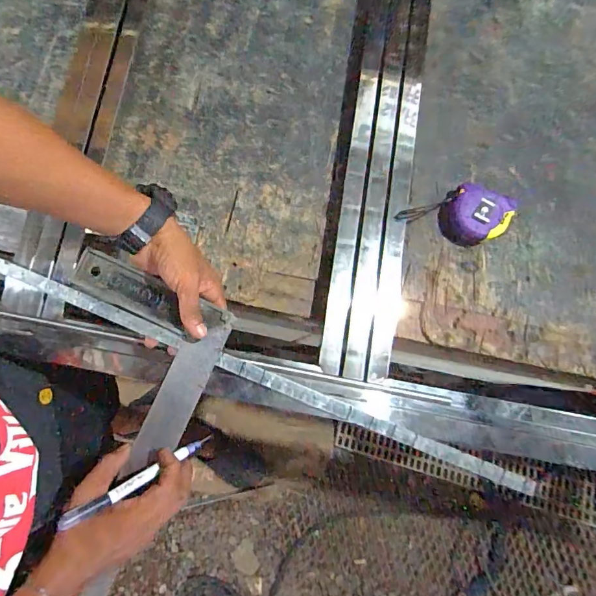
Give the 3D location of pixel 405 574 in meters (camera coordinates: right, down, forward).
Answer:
(0.284, 0.759, 1.245)

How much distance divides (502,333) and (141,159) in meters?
0.521

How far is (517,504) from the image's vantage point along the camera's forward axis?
52.78 inches

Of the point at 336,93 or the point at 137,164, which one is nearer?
the point at 137,164

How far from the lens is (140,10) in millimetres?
585

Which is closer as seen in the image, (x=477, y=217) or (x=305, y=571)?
(x=477, y=217)

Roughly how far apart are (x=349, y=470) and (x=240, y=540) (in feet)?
1.204

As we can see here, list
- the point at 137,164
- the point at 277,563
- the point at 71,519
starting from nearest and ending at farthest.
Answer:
the point at 71,519 < the point at 137,164 < the point at 277,563

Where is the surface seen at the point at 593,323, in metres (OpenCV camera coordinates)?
(0.372, 0.031, 0.604)

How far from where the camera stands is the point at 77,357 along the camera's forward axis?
0.454m

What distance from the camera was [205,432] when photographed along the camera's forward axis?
121.4cm

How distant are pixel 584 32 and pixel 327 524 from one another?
1.220 metres

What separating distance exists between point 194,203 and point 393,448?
103.9cm

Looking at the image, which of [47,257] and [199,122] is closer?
[47,257]

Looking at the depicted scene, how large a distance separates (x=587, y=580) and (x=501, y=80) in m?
1.354

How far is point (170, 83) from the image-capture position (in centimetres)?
57.8

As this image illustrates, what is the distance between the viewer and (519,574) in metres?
1.298

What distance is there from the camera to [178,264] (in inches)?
16.27

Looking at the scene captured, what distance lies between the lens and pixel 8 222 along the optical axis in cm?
50.3

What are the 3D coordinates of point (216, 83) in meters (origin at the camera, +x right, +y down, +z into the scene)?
(-0.118, -0.307, 0.590)

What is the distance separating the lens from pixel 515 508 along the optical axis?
1332mm

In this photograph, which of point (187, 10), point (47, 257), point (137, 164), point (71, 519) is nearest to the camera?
point (71, 519)

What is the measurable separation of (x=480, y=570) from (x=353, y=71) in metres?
1.349
